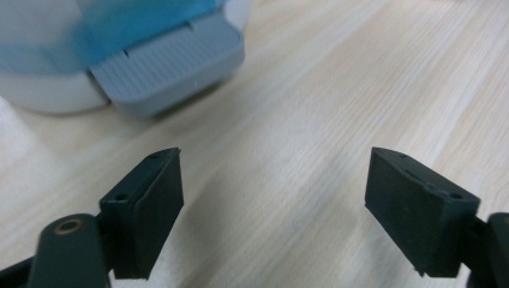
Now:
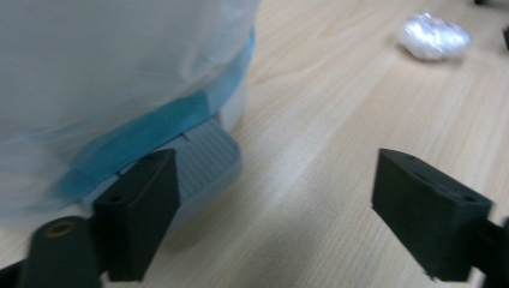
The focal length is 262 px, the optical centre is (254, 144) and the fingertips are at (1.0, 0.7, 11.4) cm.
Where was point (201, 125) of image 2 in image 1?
[205, 19]
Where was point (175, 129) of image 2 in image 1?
[181, 12]
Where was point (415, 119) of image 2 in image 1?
[414, 40]
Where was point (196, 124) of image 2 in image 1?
[201, 13]
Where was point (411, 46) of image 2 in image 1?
out of view
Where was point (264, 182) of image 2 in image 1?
[263, 86]
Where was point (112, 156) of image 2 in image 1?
[120, 28]
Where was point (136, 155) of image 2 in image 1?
[144, 34]
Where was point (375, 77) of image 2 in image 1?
[378, 2]
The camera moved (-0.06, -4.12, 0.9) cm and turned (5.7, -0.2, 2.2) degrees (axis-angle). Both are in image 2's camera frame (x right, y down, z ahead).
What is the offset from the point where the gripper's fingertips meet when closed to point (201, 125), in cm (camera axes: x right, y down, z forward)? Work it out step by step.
In image 1: (205, 19)
Lens distortion: small
Without the rotation = (205, 19) rotated by (-5.7, 0.2, -2.2) degrees = (204, 52)
Disparity in y = 52 - 125 = -73 px
Pixels from centre = 52 - 144 = -92 px
Depth = (focal length × move down - pixels from centre × move ahead) / disparity = (262 × (-4.12) - (-92) × 0.9) / (-73) = (-1079.44 - (-82.8)) / (-73) = -996.64 / (-73) = 13.7 cm
Right of the camera = (x - centre x) × depth / focal length = (201 - 254) × 13.7 / 262 = -2.8 cm
Down from the camera = (y - centre y) × depth / focal length = (125 - 144) × 13.7 / 262 = -1.0 cm
Offset = (right, down, depth) - fingertips = (-2.8, -1.0, 13.7) - (1.0, 0.7, 11.4) = (-3.8, -1.7, 2.3) cm
Would closing now pinch that exact spot? no
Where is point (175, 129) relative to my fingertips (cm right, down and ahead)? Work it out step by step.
In image 1: (181, 12)
Lens distortion: small
Without the rotation = (181, 12) rotated by (-5.7, 0.2, -2.2) degrees = (181, 46)
Disparity in y = 46 - 129 = -83 px
Pixels from centre = 46 - 144 = -98 px
Depth = (focal length × move down - pixels from centre × move ahead) / disparity = (262 × (-4.12) - (-98) × 0.9) / (-83) = (-1079.44 - (-88.2)) / (-83) = -991.24 / (-83) = 11.9 cm
Right of the camera = (x - centre x) × depth / focal length = (175 - 254) × 11.9 / 262 = -3.6 cm
Down from the camera = (y - centre y) × depth / focal length = (129 - 144) × 11.9 / 262 = -0.7 cm
Offset = (right, down, depth) - fingertips = (-3.6, -0.7, 11.9) - (1.0, 0.7, 11.4) = (-4.6, -1.4, 0.5) cm
Would closing now pinch that exact spot? maybe
